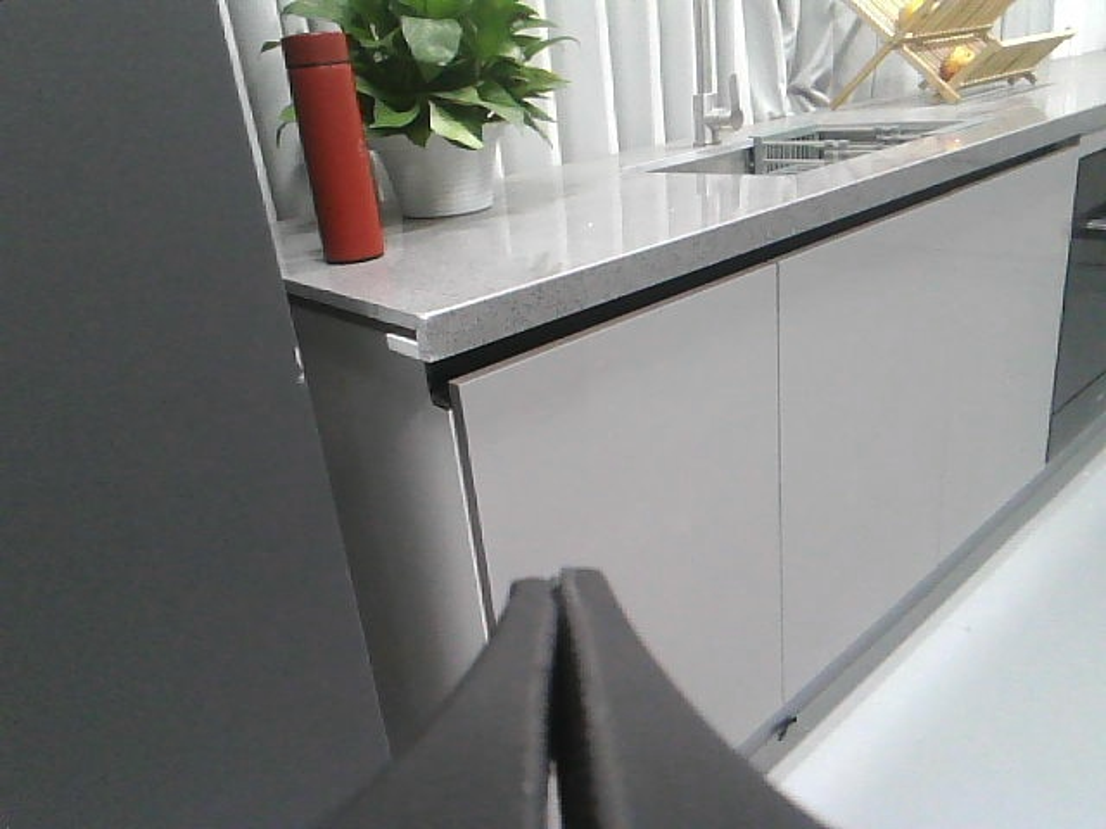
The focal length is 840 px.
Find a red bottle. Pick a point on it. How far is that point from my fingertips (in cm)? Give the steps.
Where the fingertips would meet: pixel (564, 626), depth ≈ 11.7 cm
Red bottle: pixel (334, 147), depth ≈ 92.4 cm
Forward = object depth - fingertip depth = 92.4 - 11.7 = 80.7 cm
Right of the fingertips ≈ -24.6 cm
Down from the fingertips ≈ -30.2 cm
Total distance = √(forward² + right² + down²) = √(80.7² + (-24.6)² + (-30.2)²) = 89.6 cm
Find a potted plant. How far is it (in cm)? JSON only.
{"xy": [431, 78], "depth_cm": 110.7}
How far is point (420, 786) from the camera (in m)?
0.068
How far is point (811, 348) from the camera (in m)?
1.102
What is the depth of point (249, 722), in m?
0.609
